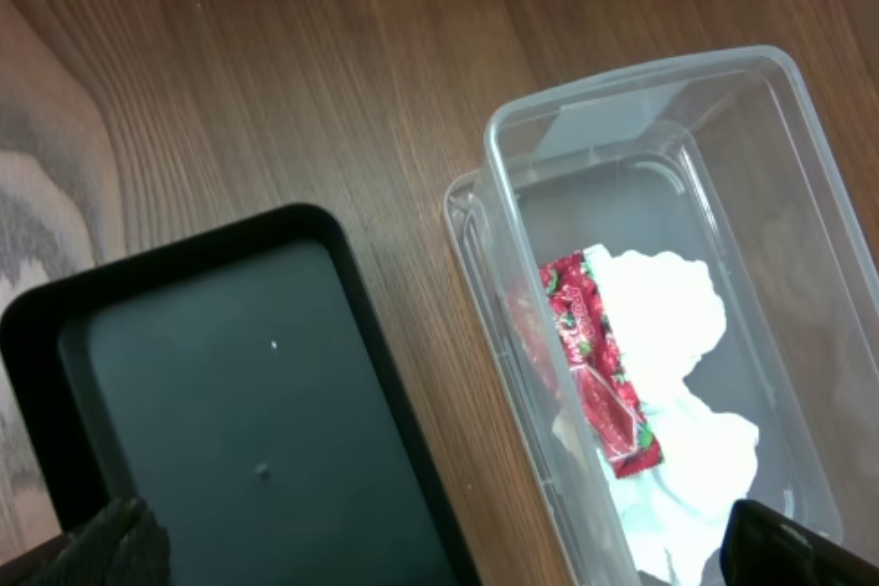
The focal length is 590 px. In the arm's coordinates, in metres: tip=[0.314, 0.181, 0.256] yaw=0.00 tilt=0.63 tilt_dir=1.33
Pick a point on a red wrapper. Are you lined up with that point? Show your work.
Red wrapper: pixel (610, 403)
Spot straight below the gripper: (367, 444)
Offset right in the image ≈ 0.139 m
Offset up in the image ≈ 0.027 m
Image right, in the arm's axes = (cos(yaw), sin(yaw)) = (cos(0.00), sin(0.00)) = (1.000, 0.000)
Image up, in the arm's axes = (-sin(yaw), cos(yaw)) = (0.000, 1.000)
Move = offset right × image right + offset up × image up = 0.139 × (1.000, 0.000) + 0.027 × (0.000, 1.000) = (0.139, 0.027) m
New position = tip + move = (0.314, 0.181) + (0.139, 0.027) = (0.453, 0.208) m
Length of the move = √(0.139² + 0.027²) = 0.142 m
Lined up (within 0.02 m)? 0.142 ≥ 0.02, so no
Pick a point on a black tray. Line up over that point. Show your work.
Black tray: pixel (211, 392)
Spot straight below the gripper: (367, 444)
Offset right in the image ≈ -0.094 m
Offset up in the image ≈ 0.030 m
Image right, in the arm's axes = (cos(yaw), sin(yaw)) = (cos(0.00), sin(0.00)) = (1.000, 0.000)
Image up, in the arm's axes = (-sin(yaw), cos(yaw)) = (0.000, 1.000)
Move = offset right × image right + offset up × image up = -0.094 × (1.000, 0.000) + 0.030 × (0.000, 1.000) = (-0.094, 0.030) m
New position = tip + move = (0.314, 0.181) + (-0.094, 0.030) = (0.220, 0.211) m
Length of the move = √((-0.094)² + 0.030²) = 0.099 m
Lined up already (within 0.02 m)? 0.099 ≥ 0.02, so no
